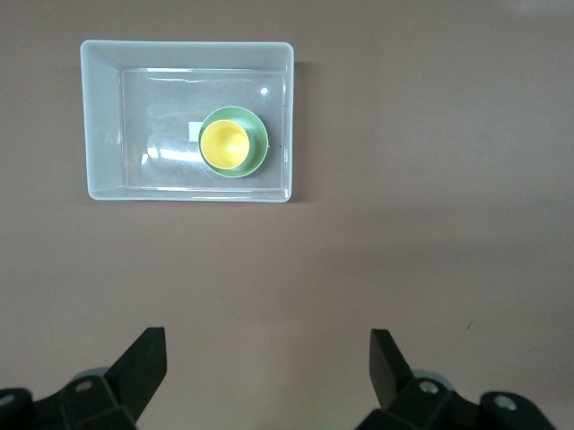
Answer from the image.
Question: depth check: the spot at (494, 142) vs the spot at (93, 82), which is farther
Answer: the spot at (494, 142)

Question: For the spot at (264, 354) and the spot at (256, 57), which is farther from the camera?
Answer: the spot at (264, 354)

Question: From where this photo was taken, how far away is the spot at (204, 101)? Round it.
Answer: about 63 cm

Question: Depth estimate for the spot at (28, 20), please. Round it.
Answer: about 61 cm

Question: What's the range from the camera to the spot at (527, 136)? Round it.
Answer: about 63 cm

